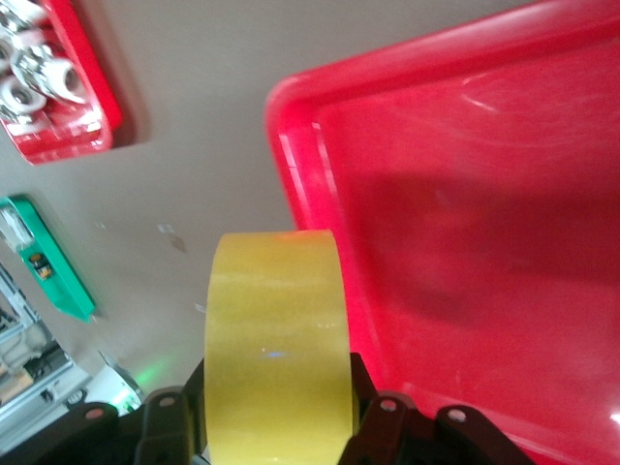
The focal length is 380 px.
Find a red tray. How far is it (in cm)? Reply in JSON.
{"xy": [455, 154], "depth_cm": 21.8}
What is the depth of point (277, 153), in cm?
26.0
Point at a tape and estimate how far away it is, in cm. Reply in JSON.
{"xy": [278, 401], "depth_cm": 12.4}
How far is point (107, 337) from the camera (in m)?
0.990
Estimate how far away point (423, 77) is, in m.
0.200
